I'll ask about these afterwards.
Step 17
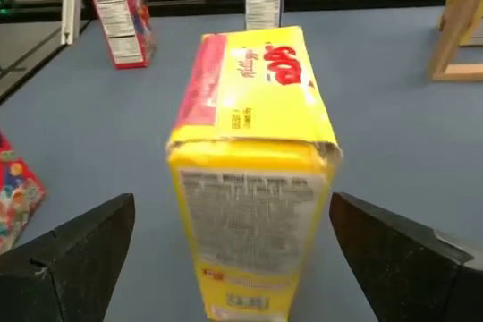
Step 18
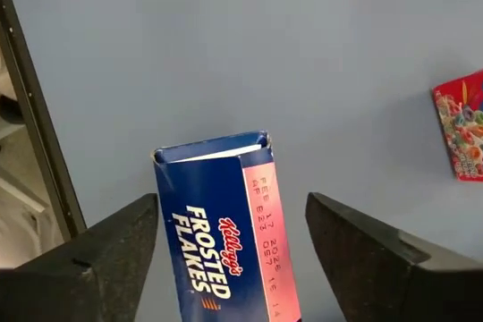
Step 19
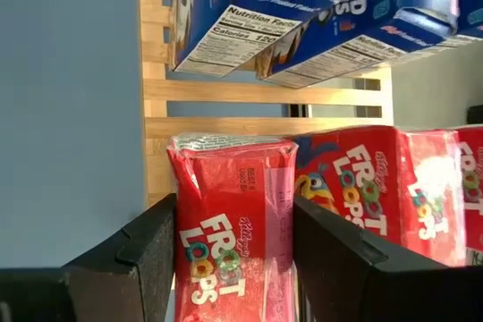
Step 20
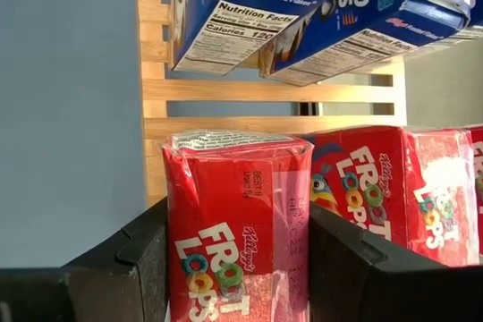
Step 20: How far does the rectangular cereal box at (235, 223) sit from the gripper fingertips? 0.028 m
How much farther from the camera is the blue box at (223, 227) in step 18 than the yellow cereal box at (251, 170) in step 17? 0.023 m
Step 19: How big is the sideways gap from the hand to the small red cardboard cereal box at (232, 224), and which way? 0.004 m to the left
